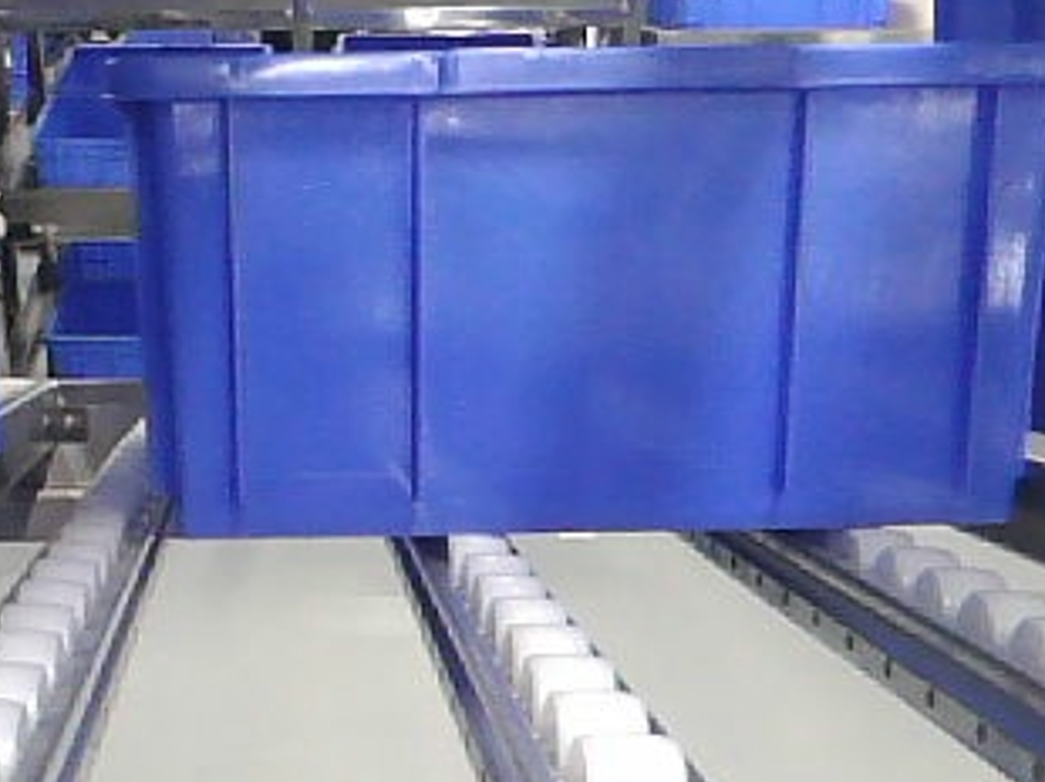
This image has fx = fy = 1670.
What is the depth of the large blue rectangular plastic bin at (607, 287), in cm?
60.1
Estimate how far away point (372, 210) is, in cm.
59.6
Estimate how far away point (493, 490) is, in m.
0.623
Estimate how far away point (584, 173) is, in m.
0.591
